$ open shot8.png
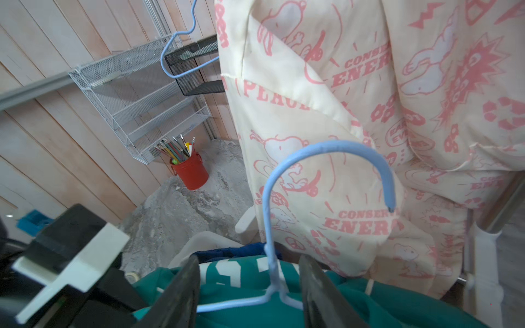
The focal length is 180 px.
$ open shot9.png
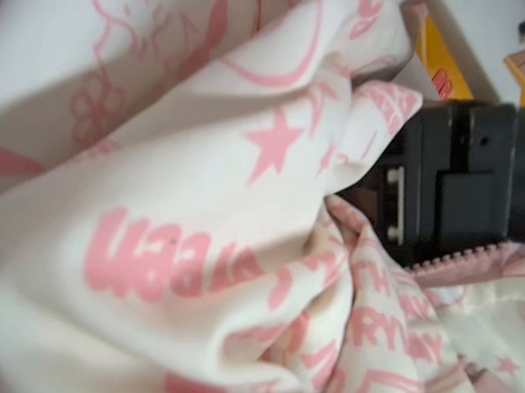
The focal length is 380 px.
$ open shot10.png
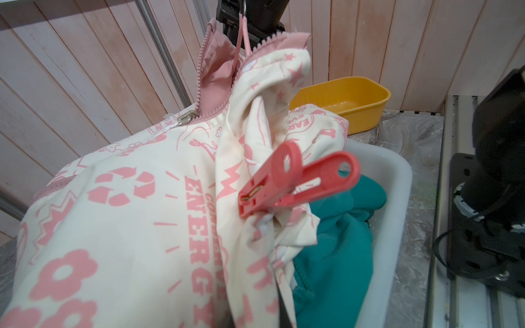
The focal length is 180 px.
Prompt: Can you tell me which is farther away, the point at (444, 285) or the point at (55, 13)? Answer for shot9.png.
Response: The point at (444, 285)

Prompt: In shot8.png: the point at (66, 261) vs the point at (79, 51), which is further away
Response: The point at (79, 51)

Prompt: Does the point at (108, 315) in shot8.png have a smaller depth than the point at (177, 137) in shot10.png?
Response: No

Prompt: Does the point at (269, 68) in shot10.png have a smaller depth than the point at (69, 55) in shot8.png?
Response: Yes

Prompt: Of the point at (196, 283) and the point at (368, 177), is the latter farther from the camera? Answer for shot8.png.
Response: Yes

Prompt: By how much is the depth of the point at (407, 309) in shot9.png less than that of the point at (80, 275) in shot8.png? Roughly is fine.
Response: 20 millimeters

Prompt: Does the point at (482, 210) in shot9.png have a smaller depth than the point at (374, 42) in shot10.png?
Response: Yes

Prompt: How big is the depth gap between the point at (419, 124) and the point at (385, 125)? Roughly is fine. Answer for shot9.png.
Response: 23 millimeters

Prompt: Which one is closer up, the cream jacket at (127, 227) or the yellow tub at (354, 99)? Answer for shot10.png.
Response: The cream jacket

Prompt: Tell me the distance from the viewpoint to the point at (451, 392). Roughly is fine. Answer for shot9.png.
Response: 87 millimeters

